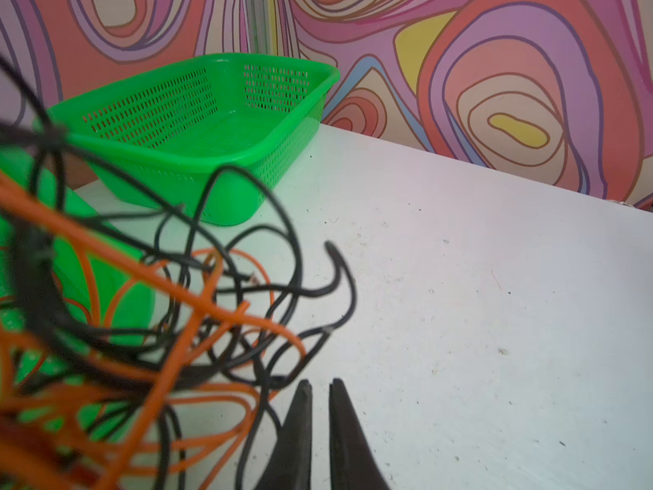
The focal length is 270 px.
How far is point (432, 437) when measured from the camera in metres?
0.186

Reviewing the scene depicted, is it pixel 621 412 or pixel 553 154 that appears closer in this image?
pixel 621 412

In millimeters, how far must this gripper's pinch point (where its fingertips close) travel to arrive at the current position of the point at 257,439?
115

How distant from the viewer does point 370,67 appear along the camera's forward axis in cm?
51.1

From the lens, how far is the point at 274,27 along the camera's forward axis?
0.555 meters

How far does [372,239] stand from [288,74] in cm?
36.3

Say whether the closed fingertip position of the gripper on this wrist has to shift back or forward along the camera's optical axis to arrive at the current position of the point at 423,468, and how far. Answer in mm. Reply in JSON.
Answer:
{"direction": "forward", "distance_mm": 78}

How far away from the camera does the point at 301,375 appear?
20.8 cm

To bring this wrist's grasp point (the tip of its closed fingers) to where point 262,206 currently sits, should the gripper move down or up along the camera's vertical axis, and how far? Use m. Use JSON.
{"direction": "up", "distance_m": 0.096}

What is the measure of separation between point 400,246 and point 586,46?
36.4cm

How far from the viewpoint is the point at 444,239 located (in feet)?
1.063

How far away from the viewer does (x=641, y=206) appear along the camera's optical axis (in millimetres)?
440

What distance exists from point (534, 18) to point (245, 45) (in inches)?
19.81

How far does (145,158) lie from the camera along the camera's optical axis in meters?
0.232

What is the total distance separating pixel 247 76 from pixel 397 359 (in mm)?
538

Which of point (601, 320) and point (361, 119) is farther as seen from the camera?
point (361, 119)

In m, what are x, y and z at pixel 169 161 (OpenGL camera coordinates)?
(-0.135, 0.067, -0.229)

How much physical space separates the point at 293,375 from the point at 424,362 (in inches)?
4.17

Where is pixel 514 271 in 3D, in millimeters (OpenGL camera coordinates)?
(198, -26, -295)

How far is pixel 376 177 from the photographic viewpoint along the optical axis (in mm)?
413

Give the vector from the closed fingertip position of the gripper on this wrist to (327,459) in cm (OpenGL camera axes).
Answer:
(0.3, -7.6, -7.7)

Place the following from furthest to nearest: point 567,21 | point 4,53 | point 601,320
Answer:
point 567,21, point 4,53, point 601,320

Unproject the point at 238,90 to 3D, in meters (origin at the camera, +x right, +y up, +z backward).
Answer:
(-0.175, 0.287, -0.534)

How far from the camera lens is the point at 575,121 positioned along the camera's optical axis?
0.417m

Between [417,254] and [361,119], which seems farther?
[361,119]

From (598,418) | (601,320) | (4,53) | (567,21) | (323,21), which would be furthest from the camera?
(323,21)

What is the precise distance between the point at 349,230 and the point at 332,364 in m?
0.153
